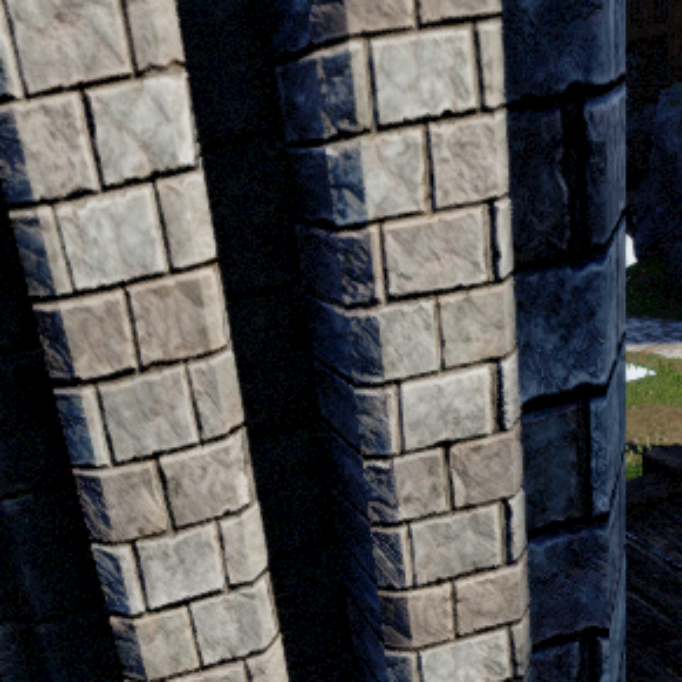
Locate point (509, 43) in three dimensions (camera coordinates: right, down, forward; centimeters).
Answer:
(23, -43, 118)

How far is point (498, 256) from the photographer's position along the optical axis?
36.7 inches

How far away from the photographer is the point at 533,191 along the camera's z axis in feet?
4.13

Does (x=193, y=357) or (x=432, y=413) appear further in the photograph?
(x=432, y=413)

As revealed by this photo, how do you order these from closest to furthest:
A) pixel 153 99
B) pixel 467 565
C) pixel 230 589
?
pixel 153 99 < pixel 230 589 < pixel 467 565

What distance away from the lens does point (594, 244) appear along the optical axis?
1312 millimetres

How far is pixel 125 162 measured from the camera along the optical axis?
2.51 feet

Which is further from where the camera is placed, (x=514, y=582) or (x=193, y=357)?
(x=514, y=582)

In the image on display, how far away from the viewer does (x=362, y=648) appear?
1.15 m

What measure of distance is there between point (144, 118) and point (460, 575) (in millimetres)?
698

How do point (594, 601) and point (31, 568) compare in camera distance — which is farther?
point (594, 601)

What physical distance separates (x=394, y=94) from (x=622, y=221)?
0.84 metres

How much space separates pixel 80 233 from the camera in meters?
0.76

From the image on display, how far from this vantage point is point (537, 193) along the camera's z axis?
4.14ft

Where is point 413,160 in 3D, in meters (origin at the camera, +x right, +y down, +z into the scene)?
(0.07, -0.20, 0.86)

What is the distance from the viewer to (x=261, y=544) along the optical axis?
37.8 inches

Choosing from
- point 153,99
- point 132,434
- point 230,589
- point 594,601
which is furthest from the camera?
point 594,601

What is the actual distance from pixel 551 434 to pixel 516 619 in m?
0.40

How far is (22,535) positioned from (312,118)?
66 cm

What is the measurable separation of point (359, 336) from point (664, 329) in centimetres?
2410

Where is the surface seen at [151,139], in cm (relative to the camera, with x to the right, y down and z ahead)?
(-20, -21, 77)

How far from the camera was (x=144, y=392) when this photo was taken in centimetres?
83

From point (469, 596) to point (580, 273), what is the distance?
22.3 inches
